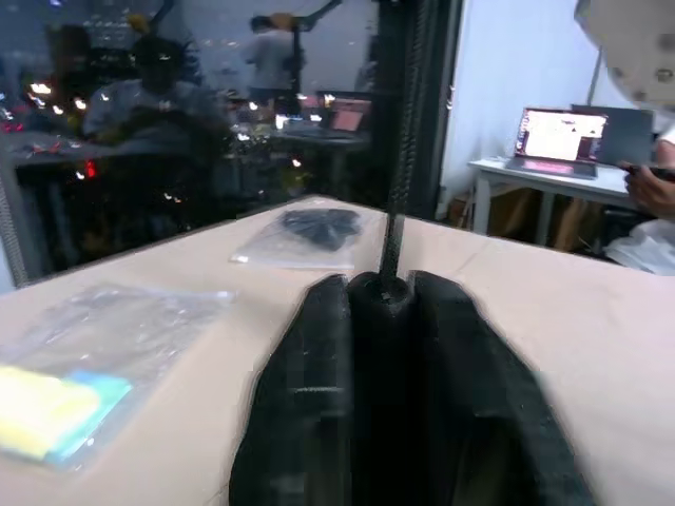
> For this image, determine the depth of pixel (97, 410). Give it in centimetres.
31 centimetres
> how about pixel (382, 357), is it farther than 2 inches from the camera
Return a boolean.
True
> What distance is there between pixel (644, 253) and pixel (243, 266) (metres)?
0.94 metres
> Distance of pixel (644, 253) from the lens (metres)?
0.97 metres
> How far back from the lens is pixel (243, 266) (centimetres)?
58 centimetres
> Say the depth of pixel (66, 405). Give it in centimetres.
31 centimetres
